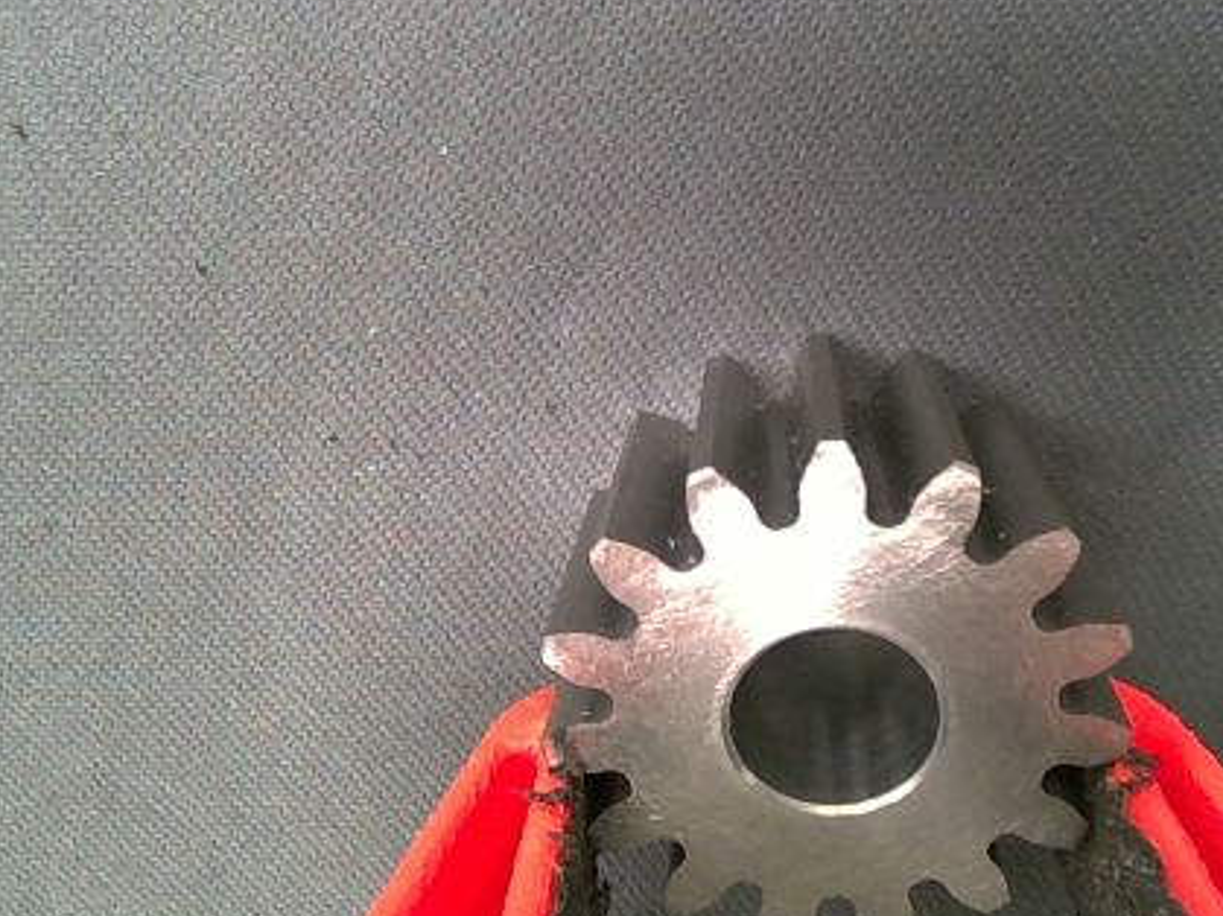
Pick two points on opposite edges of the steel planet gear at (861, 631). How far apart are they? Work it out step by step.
True span ≈ 3.6 cm
Endpoints: (603, 772), (1060, 524)
Apparent span = sqrt((1060 - 603)^2 + (772 - 524)^2) = 520 px
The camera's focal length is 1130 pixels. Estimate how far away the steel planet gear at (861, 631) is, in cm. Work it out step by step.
Distance from the camera = focal length * true span / apparent span = 1130 * 3.6 / 520 = 7.8 cm
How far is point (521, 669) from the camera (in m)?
0.106
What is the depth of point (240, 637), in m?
0.107
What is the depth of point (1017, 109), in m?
0.088
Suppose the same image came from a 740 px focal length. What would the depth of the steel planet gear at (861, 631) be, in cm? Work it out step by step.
Distance from the camera = focal length * true span / apparent span = 740 * 3.6 / 520 = 5.1 cm
